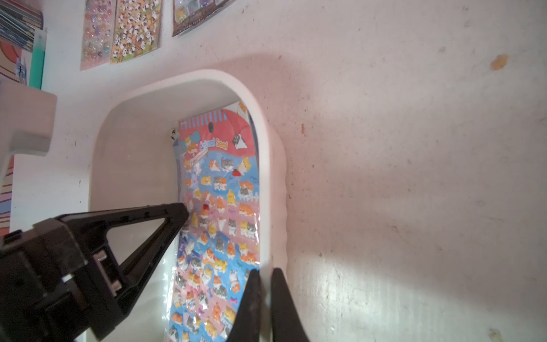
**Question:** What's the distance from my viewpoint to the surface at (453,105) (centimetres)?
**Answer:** 11.4 centimeters

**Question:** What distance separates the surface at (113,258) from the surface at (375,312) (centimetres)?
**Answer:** 17.8 centimeters

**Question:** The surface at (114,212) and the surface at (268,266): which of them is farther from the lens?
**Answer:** The surface at (114,212)

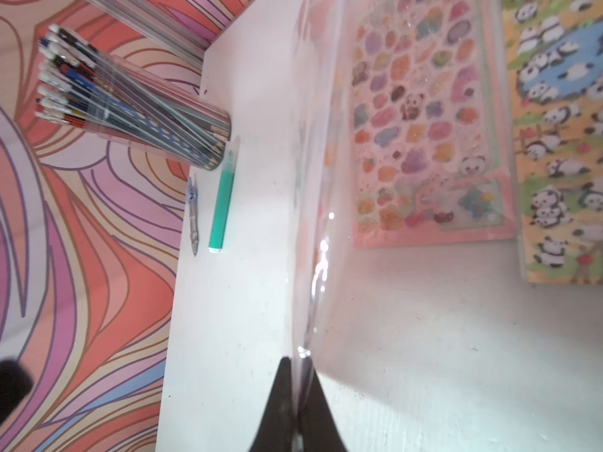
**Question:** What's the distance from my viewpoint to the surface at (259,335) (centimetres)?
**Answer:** 25.2 centimeters

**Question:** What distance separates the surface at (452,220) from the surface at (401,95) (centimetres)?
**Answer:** 9.2 centimeters

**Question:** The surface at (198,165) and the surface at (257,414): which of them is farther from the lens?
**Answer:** The surface at (198,165)

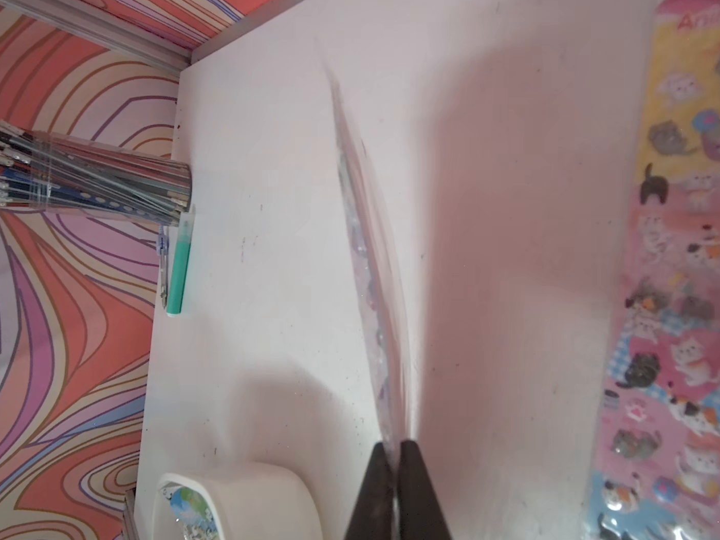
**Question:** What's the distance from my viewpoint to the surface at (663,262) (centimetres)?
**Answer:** 10.7 centimeters

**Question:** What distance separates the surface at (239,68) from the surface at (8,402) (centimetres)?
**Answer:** 57.2 centimeters

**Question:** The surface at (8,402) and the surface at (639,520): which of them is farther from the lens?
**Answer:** The surface at (8,402)

